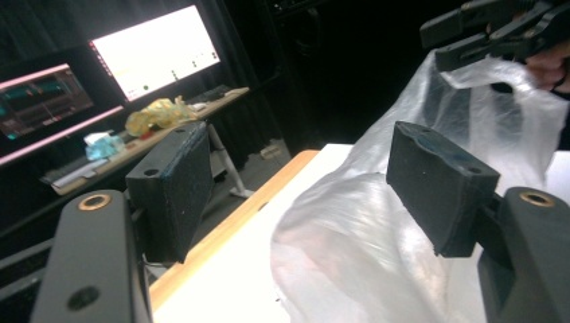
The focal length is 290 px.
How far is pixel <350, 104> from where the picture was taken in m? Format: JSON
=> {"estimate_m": 1.6}
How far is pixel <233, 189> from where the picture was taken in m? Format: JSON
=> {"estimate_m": 2.1}
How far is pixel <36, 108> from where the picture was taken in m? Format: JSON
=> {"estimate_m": 1.3}
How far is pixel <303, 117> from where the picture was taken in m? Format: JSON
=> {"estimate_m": 1.7}
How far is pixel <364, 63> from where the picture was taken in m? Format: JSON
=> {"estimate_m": 1.4}
